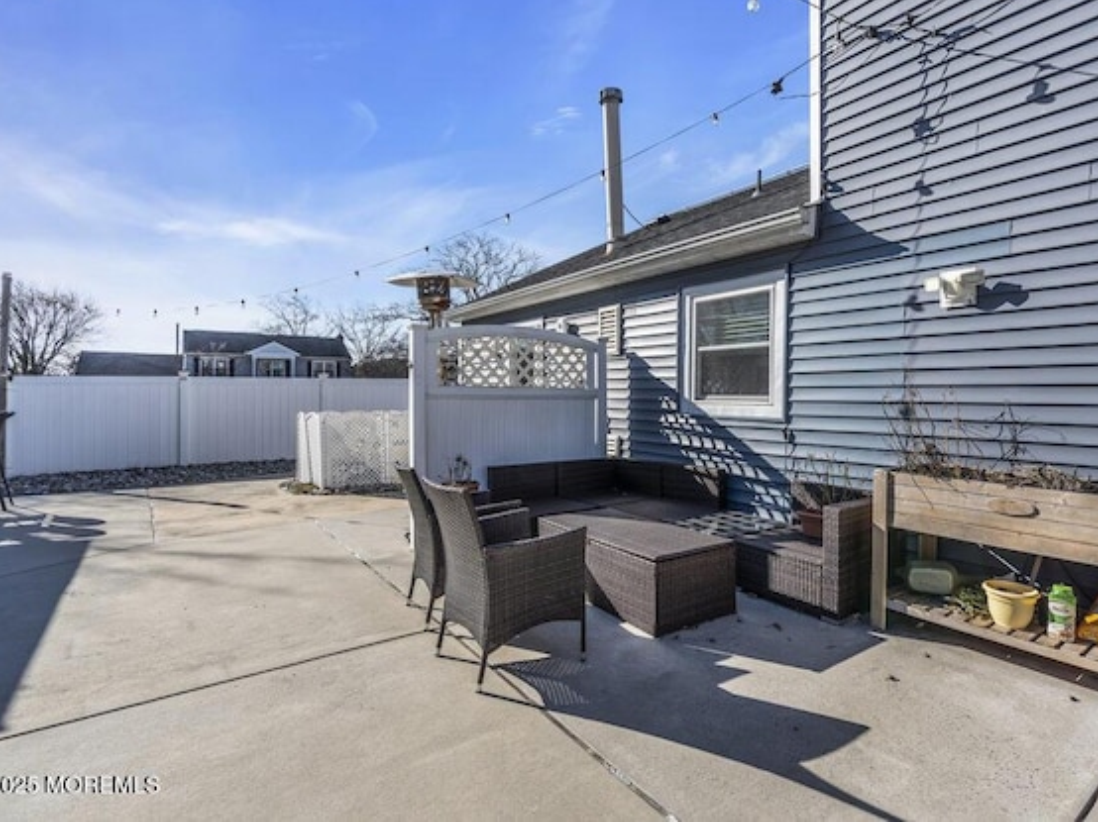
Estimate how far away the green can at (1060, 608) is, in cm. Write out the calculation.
Edge pixels: (1063, 583), (1061, 640)
Actual size ≈ 26.2 cm
Size in the image = √((1063 − 1061)² + (640 − 583)²) = 57 px
Focal length ≈ 590 px
Depth = focal length × actual size ÷ size in the image = 590 × 26.2 ÷ 57 = 271.2 cm
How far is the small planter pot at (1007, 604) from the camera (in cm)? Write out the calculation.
Edge pixels: (985, 595), (1040, 595)
Actual size ≈ 26.6 cm
Size in the image = 1040 − 985 = 55 px
Depth = focal length × actual size ÷ size in the image = 590 × 26.6 ÷ 55 = 285.3 cm
